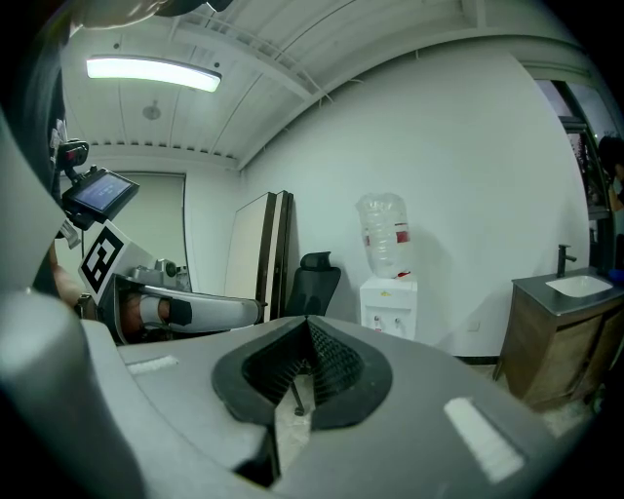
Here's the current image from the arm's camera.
> What's the camera's distance to the point at [266, 225] in m?
Relative to the camera, the point at [266, 225] sits at a depth of 1.45 m.
> What's the distance from my viewpoint to the point at [362, 148] in m?
In this image, the depth of the point at [362, 148] is roughly 1.09 m.
> What is the depth value of the point at [415, 179] in m?
The camera sees the point at [415, 179] at a depth of 0.86 m.
> What's nearer the camera in this picture, the point at [341, 297] or the point at [295, 148]?
The point at [341, 297] and the point at [295, 148] differ in depth, and the closer of them is the point at [341, 297].
> Depth estimate for the point at [241, 145], please. Measure in m.
In camera coordinates, the point at [241, 145] has a depth of 1.97 m.
